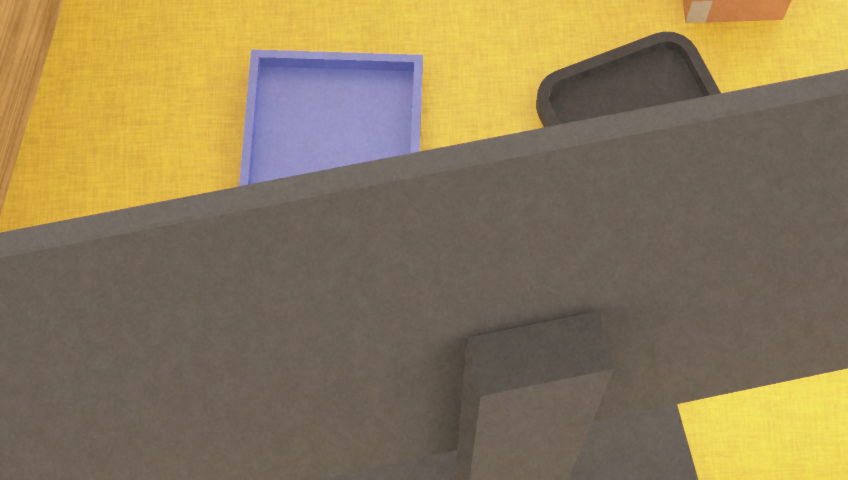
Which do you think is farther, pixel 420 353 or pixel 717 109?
pixel 420 353

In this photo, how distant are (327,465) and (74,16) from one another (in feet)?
1.259

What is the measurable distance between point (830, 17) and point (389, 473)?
0.418 meters

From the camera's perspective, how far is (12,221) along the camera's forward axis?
36.27 inches

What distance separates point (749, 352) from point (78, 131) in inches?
17.87

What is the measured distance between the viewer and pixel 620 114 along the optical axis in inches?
17.74

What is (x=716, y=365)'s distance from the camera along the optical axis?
0.737 meters

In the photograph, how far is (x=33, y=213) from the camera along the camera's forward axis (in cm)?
92.3

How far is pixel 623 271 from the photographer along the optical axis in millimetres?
569

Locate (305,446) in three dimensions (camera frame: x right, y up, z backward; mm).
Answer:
(-57, -99, -714)

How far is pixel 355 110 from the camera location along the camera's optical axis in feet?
3.103

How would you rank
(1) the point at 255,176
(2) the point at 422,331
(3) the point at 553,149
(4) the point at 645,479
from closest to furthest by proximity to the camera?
(3) the point at 553,149
(2) the point at 422,331
(4) the point at 645,479
(1) the point at 255,176

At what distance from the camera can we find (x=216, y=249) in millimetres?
464

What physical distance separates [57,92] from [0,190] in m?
0.079

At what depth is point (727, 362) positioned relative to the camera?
0.736 metres

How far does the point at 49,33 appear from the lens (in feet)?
3.154

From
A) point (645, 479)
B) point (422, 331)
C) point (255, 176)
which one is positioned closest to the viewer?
point (422, 331)

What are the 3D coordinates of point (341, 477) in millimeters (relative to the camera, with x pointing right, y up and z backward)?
(-47, -136, -852)

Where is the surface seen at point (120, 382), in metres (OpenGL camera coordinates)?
(-0.115, -0.054, -0.565)

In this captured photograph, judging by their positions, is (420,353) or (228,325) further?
(420,353)

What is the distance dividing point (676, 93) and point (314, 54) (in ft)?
0.763

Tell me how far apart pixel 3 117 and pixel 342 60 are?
21.2cm

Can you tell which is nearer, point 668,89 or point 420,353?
point 420,353
